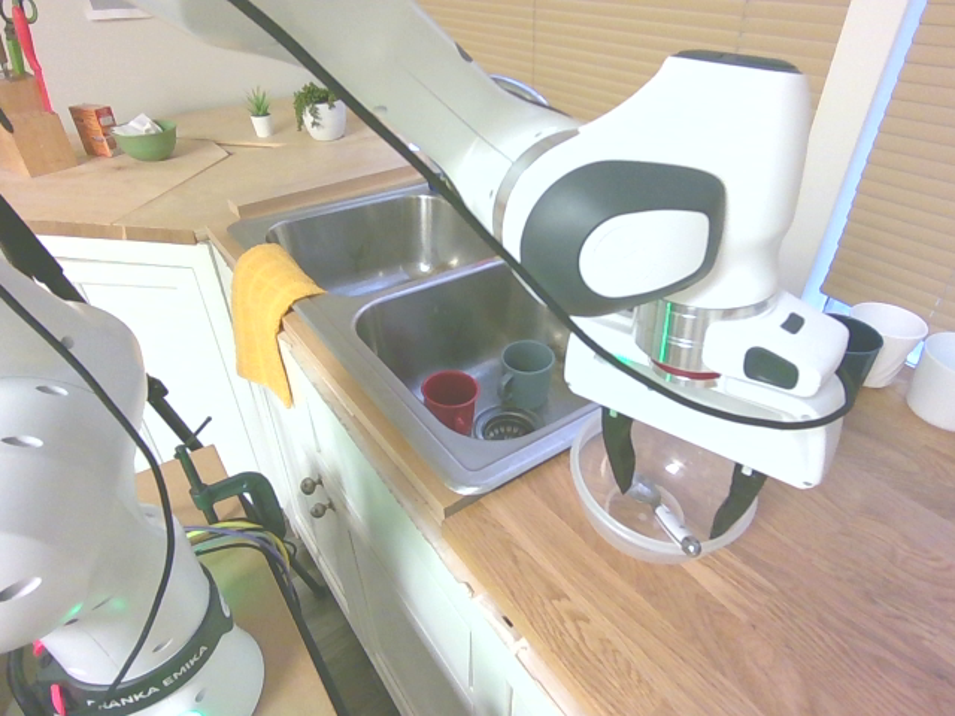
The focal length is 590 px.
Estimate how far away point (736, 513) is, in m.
0.432
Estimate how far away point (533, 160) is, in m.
0.307
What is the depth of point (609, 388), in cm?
45.5
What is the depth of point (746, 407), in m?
0.382
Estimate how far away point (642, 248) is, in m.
0.293
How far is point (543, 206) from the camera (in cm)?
28.6
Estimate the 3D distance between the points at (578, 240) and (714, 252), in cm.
8.0
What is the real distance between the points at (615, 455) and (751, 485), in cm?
11.2
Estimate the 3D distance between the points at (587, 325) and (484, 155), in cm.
15.1
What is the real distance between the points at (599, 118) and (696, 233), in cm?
7.9
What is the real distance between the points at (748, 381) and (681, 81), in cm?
17.4
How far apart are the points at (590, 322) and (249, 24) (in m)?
0.292
